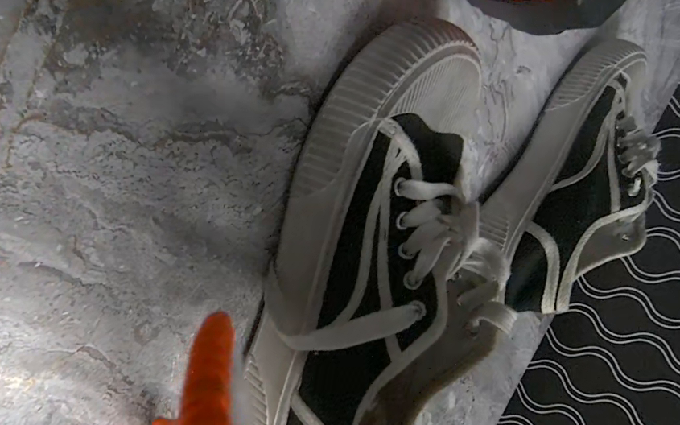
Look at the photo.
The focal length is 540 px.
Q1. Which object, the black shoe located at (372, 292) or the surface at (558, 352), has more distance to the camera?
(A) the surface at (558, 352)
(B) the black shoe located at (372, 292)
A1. A

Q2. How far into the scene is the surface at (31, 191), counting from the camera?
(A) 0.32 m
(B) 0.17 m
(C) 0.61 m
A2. B

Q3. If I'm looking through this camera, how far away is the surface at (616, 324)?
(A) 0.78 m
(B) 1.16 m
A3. A

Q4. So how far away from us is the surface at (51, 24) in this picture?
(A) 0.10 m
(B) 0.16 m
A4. B

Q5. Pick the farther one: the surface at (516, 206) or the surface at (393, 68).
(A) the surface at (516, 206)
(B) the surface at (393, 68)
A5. A

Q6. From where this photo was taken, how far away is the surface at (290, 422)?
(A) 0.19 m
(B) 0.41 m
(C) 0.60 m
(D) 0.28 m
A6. D

